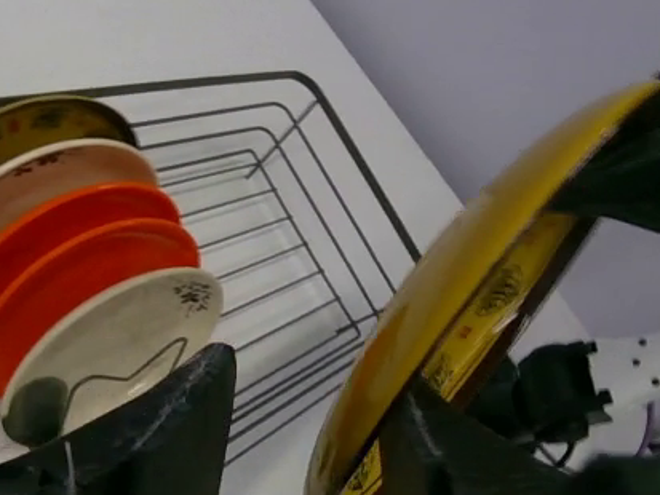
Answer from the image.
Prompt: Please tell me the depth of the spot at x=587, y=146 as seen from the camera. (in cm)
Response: Roughly 13.2 centimeters from the viewpoint.

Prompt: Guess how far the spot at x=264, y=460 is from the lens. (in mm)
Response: The spot at x=264, y=460 sits about 488 millimeters away.

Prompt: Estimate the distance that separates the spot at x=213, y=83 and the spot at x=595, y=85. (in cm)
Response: approx 44.0 centimeters

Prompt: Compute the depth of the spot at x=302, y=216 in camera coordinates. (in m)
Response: That's 0.650 meters.

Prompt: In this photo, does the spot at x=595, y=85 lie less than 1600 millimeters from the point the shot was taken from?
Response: Yes.

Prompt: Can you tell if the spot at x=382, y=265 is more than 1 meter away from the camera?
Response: No.

